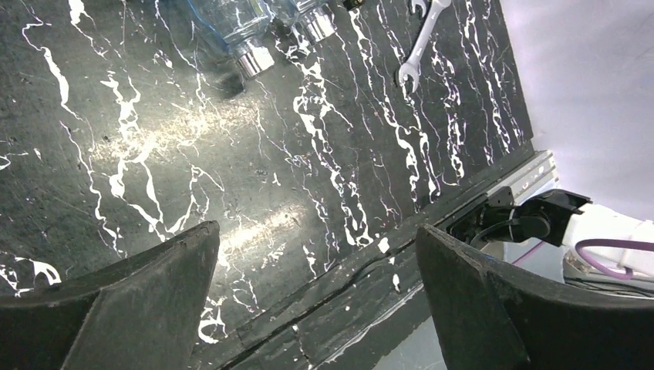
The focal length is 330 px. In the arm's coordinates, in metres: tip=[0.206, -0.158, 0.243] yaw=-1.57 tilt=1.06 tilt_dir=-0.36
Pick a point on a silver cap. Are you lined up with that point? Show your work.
Silver cap: pixel (255, 61)
Where the gripper would land if lowered straight down: (196, 219)
Error right in the picture ~ 0.035 m
Error up in the picture ~ 0.153 m
Picture right, in the arm's axes = (cos(yaw), sin(yaw)) = (cos(-1.57), sin(-1.57)) = (0.001, -1.000)
Picture up, in the arm's axes = (-sin(yaw), cos(yaw)) = (1.000, 0.001)
Move = error right * picture right + error up * picture up = 0.035 * (0.001, -1.000) + 0.153 * (1.000, 0.001) = (0.153, -0.035) m
Goal = tip + move = (0.206, -0.158) + (0.153, -0.035) = (0.359, -0.193) m
Length of the move = sqrt(0.153**2 + (-0.035)**2) = 0.157 m
Lined up (within 0.02 m)? 0.157 >= 0.02, so no
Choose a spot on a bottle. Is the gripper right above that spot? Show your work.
Bottle: pixel (309, 15)
Where the gripper would land if lowered straight down: (196, 219)
Error right in the picture ~ 0.097 m
Error up in the picture ~ 0.222 m
Picture right, in the arm's axes = (cos(yaw), sin(yaw)) = (cos(-1.57), sin(-1.57)) = (0.001, -1.000)
Picture up, in the arm's axes = (-sin(yaw), cos(yaw)) = (1.000, 0.001)
Move = error right * picture right + error up * picture up = 0.097 * (0.001, -1.000) + 0.222 * (1.000, 0.001) = (0.222, -0.097) m
Goal = tip + move = (0.206, -0.158) + (0.222, -0.097) = (0.428, -0.255) m
Length of the move = sqrt(0.222**2 + (-0.097)**2) = 0.242 m
Lined up (within 0.02 m)? 0.242 >= 0.02, so no
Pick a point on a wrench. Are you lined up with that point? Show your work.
Wrench: pixel (409, 68)
Where the gripper would land if lowered straight down: (196, 219)
Error right in the picture ~ 0.301 m
Error up in the picture ~ 0.228 m
Picture right, in the arm's axes = (cos(yaw), sin(yaw)) = (cos(-1.57), sin(-1.57)) = (0.001, -1.000)
Picture up, in the arm's axes = (-sin(yaw), cos(yaw)) = (1.000, 0.001)
Move = error right * picture right + error up * picture up = 0.301 * (0.001, -1.000) + 0.228 * (1.000, 0.001) = (0.228, -0.301) m
Goal = tip + move = (0.206, -0.158) + (0.228, -0.301) = (0.434, -0.459) m
Length of the move = sqrt(0.228**2 + (-0.301)**2) = 0.378 m
Lined up (within 0.02 m)? 0.378 >= 0.02, so no
